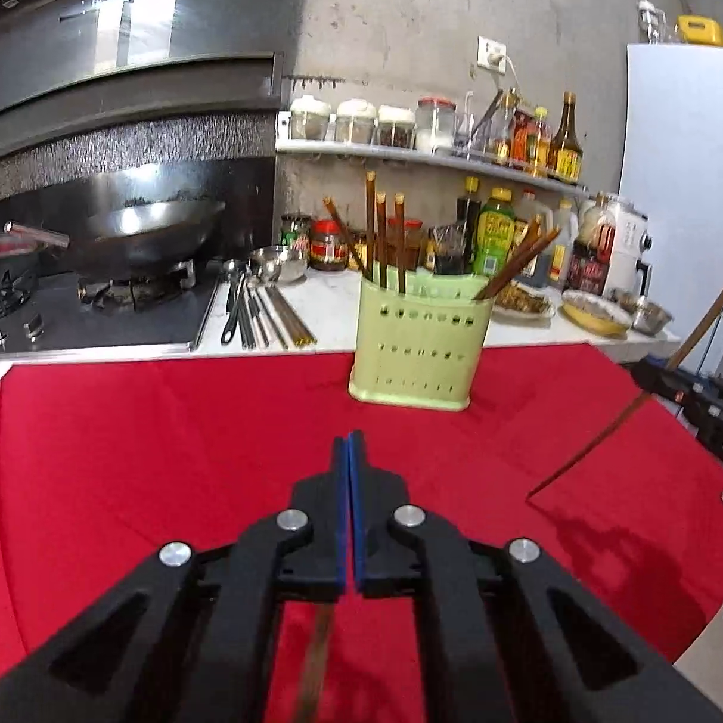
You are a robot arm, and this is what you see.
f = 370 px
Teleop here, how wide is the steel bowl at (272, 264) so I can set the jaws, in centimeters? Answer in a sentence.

I'd estimate 11.6 cm.

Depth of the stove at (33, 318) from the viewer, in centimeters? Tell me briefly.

45.3 cm, roughly.

